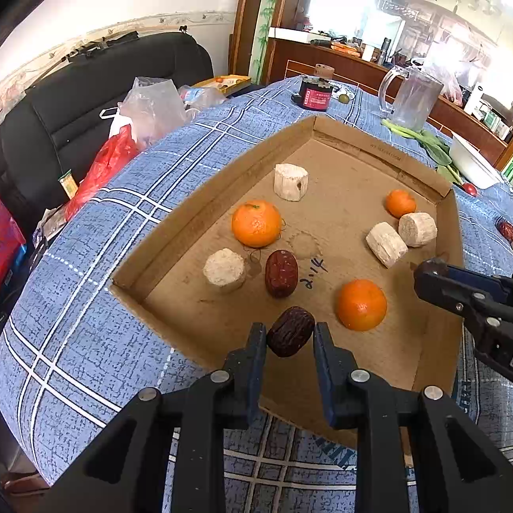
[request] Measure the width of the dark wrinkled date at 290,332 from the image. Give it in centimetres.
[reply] about 1.9 centimetres
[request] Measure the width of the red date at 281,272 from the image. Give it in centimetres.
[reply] about 2.1 centimetres
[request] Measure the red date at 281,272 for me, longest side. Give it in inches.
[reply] about 1.2 inches
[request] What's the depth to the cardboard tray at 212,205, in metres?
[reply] about 0.177 metres
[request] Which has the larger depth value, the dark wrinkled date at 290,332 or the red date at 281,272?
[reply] the red date
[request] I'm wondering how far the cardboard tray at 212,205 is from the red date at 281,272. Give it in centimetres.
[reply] about 7.9 centimetres
